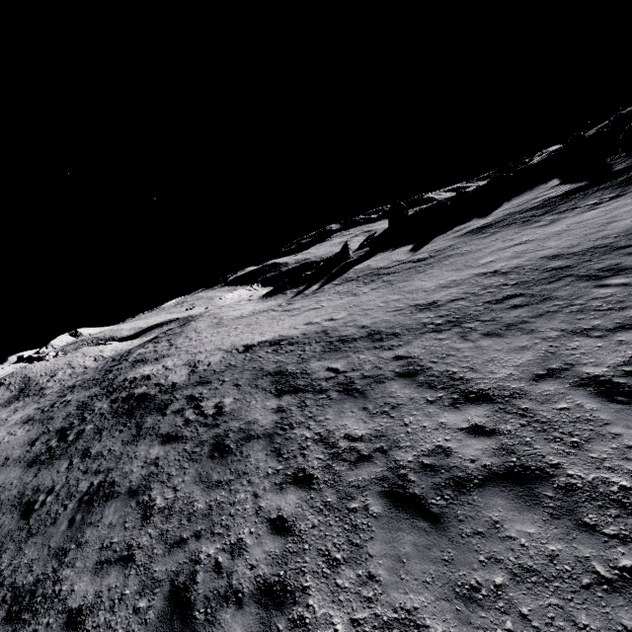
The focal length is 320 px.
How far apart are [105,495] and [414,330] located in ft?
36.1

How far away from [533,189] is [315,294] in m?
25.2

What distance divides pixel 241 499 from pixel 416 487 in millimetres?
3827

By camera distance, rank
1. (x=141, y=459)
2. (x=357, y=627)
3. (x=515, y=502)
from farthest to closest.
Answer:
1. (x=141, y=459)
2. (x=515, y=502)
3. (x=357, y=627)

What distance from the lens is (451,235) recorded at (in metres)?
29.8

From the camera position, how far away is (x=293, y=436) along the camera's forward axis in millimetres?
8242

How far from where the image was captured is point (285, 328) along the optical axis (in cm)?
1925

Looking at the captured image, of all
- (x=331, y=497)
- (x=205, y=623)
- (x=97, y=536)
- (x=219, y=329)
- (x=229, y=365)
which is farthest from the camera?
(x=219, y=329)

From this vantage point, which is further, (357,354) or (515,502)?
(357,354)

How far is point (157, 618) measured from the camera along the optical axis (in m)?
5.18

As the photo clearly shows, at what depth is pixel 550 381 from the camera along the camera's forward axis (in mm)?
6375

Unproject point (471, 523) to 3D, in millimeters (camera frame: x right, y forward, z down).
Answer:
(2209, 4488, 2952)

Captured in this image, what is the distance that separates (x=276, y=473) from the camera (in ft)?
23.7

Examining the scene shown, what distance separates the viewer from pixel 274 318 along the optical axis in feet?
77.8

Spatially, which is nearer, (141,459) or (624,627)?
(624,627)

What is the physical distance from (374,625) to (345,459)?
293 centimetres

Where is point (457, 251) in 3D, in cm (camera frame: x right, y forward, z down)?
(996, 2220, -454)

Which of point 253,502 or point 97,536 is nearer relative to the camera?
point 253,502

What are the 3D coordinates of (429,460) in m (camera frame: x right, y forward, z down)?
(2.07, 5.77, 2.64)

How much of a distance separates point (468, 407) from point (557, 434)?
1.66 metres

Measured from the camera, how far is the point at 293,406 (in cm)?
972

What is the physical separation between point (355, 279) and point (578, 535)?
83.4 feet

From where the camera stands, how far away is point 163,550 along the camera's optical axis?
6465 mm
